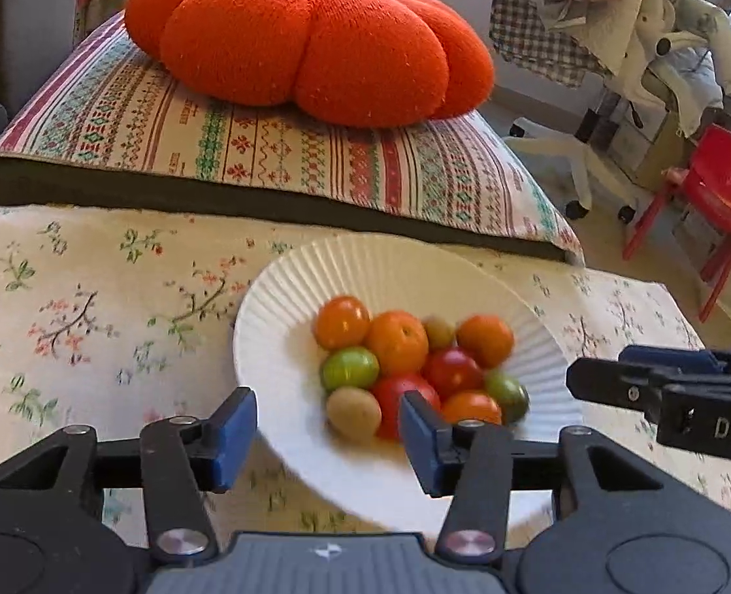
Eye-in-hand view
the surface at column 493, row 173 distance to camera = 0.44 m
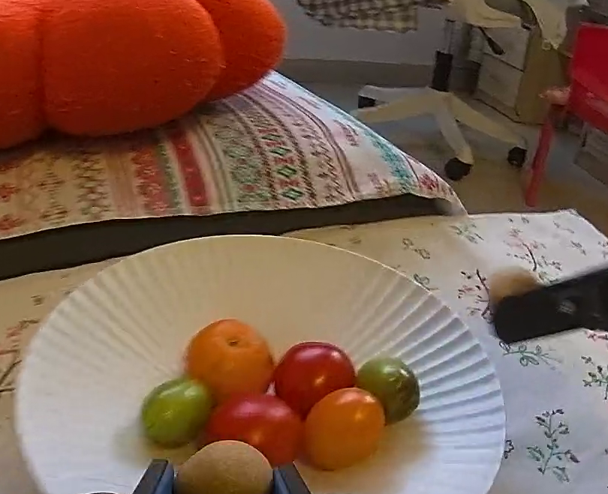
the surface at column 59, row 493 distance to camera = 0.16 m
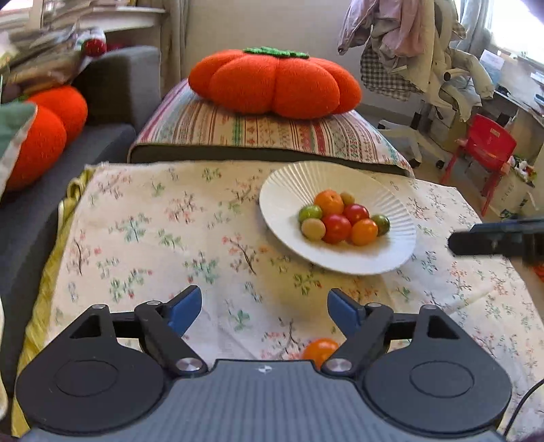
the surface at column 193, row 26 distance to camera = 1.36 m
